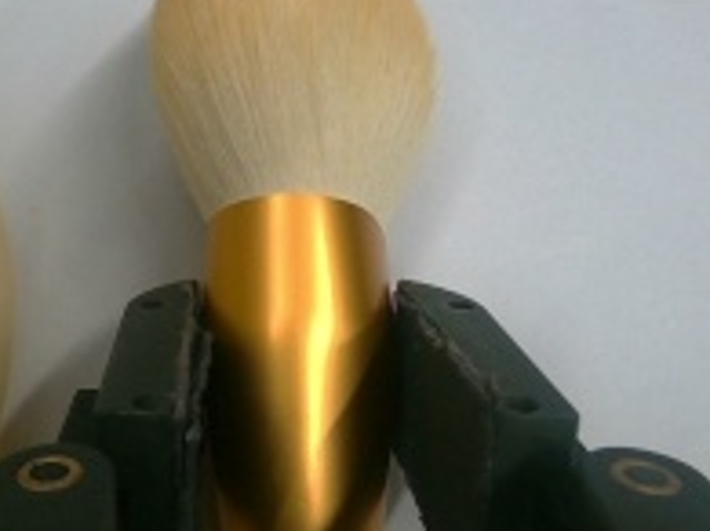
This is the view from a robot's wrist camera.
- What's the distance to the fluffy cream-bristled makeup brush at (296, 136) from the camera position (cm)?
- 9.2 cm
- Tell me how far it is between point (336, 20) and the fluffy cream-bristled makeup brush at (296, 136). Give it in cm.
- 1.6 cm
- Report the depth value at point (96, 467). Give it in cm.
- 6.2 cm
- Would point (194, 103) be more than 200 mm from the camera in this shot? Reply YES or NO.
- NO
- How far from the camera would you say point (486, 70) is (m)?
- 0.143 m
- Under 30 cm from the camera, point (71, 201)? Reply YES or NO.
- YES
